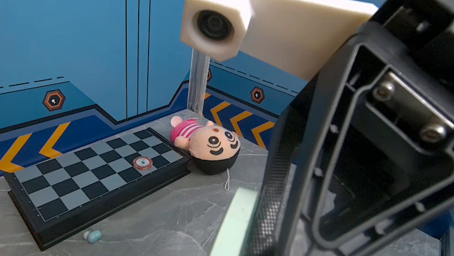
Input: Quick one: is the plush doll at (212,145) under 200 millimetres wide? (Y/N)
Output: Y
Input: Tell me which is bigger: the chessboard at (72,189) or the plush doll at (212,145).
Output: chessboard
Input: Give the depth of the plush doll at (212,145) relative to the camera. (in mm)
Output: 590
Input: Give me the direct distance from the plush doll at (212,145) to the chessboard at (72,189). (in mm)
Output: 278
